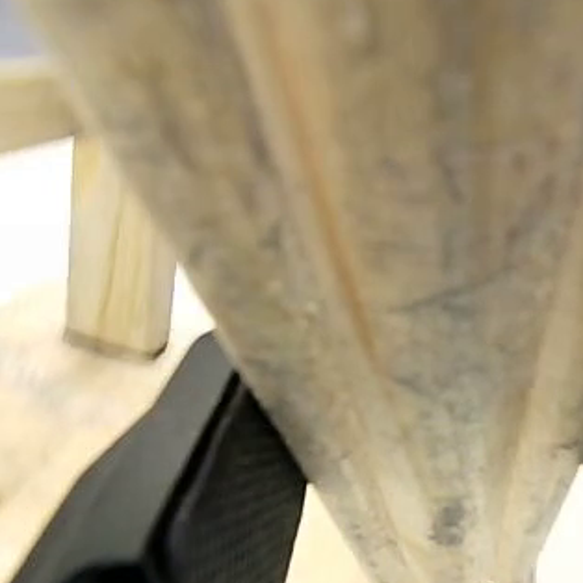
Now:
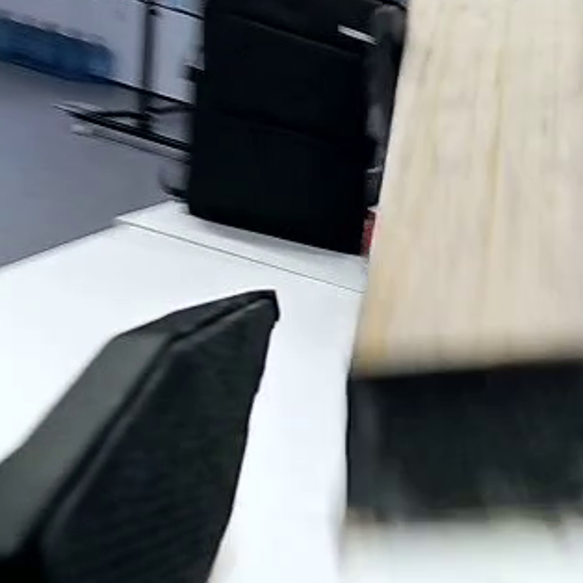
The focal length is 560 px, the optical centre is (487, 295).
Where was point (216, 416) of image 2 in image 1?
on the gripper
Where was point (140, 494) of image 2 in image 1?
on the gripper
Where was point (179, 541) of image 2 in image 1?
on the gripper
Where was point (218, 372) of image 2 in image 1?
on the gripper
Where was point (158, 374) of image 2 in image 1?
on the gripper
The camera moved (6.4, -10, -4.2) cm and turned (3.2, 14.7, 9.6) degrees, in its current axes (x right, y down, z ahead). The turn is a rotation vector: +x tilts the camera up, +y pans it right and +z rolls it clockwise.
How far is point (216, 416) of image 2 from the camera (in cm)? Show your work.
Match in image 1: it moves with the camera, so can't triangulate
Estimated depth ≈ 7.8 cm
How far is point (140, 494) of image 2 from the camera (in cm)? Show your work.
Match in image 1: it moves with the camera, so can't triangulate
Estimated depth ≈ 6.1 cm
